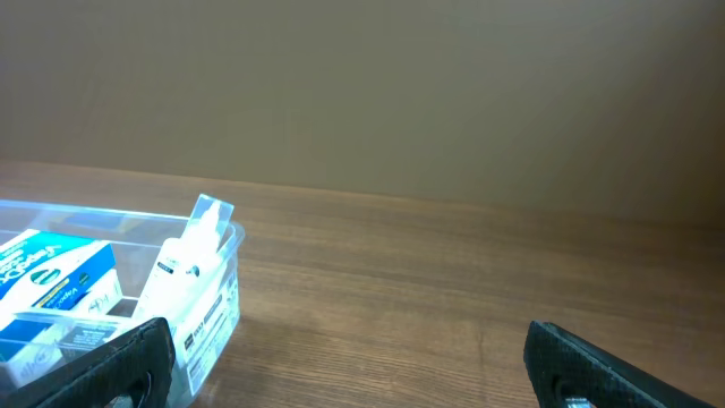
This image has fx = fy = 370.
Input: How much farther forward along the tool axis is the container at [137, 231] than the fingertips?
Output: Roughly 21.9 centimeters.
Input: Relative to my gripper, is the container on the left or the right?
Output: Left.
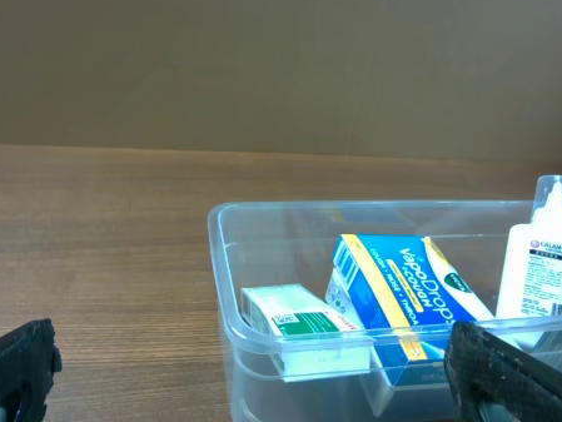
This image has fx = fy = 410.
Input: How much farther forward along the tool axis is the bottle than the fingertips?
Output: Roughly 18.9 centimeters.
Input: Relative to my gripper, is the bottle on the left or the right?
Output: Right.
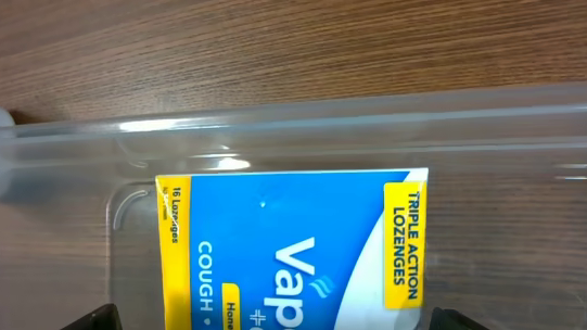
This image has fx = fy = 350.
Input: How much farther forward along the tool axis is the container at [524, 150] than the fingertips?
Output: Roughly 7.7 centimeters.
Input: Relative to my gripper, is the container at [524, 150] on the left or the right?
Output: Right.
